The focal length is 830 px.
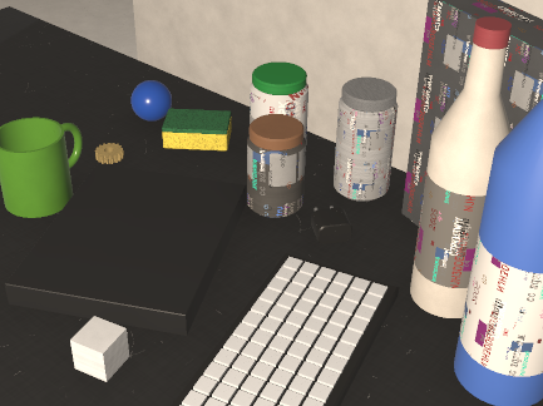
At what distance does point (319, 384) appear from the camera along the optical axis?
740 mm

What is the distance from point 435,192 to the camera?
0.770 meters

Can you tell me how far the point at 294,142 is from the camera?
916 millimetres

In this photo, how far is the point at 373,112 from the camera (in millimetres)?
930

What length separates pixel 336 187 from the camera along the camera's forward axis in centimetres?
100.9

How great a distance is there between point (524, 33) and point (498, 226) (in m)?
0.207

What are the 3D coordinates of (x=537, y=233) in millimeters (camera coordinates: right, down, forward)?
(203, 23, 634)

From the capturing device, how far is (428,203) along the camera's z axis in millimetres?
786

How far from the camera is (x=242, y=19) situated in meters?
1.557

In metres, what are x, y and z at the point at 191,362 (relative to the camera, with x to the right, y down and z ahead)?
(-0.076, 0.150, 0.782)

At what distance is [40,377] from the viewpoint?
763 millimetres

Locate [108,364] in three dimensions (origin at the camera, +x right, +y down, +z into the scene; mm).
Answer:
(-148, 146, 754)

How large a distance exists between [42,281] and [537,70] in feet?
1.694

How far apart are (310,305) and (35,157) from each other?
0.353 m

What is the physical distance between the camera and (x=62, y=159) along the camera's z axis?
953 mm

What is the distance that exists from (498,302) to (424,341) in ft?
0.459
